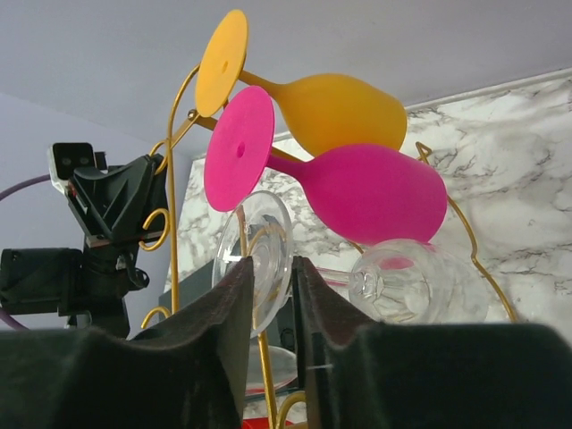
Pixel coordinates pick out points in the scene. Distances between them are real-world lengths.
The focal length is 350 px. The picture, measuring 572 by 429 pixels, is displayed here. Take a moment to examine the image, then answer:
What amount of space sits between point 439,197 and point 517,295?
8.03 inches

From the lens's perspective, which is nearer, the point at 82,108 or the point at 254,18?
the point at 254,18

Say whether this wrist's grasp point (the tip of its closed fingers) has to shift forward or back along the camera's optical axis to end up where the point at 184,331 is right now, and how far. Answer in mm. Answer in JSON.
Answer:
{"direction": "back", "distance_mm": 76}

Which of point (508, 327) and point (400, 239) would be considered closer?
point (508, 327)

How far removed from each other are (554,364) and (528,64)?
487 millimetres

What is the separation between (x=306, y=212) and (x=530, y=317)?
377 mm

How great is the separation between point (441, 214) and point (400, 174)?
4.8 centimetres

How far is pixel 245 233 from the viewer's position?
7.22 inches

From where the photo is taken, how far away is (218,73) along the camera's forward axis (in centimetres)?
24.6

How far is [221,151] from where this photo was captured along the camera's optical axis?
21.7 cm

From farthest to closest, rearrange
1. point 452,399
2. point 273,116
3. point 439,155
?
point 439,155 > point 273,116 > point 452,399

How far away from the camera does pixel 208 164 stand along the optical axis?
0.744ft

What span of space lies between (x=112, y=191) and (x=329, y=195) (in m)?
0.218

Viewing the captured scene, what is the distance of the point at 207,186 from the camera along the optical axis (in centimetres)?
22.0

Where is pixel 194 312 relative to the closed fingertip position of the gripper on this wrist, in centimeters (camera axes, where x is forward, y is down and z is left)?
(-6.3, 0.4, 1.7)

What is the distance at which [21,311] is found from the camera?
0.356 meters

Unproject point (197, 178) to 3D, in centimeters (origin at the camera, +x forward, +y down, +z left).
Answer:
(101.5, -11.2, 26.6)

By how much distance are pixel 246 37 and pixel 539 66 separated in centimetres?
36.6

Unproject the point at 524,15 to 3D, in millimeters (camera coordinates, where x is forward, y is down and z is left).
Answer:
(338, -196, -230)

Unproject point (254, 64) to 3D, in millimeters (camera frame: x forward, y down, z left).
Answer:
(520, -227, 51)

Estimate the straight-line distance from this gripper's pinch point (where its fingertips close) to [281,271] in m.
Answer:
0.009

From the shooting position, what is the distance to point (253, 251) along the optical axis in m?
0.175

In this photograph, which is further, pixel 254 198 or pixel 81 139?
pixel 81 139

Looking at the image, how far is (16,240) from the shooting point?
82.2cm

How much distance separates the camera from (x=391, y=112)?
29.5 cm

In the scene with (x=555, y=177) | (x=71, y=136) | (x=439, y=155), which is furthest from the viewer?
(x=71, y=136)

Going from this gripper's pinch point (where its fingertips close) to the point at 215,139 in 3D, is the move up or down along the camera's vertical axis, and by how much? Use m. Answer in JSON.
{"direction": "up", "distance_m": 0.069}
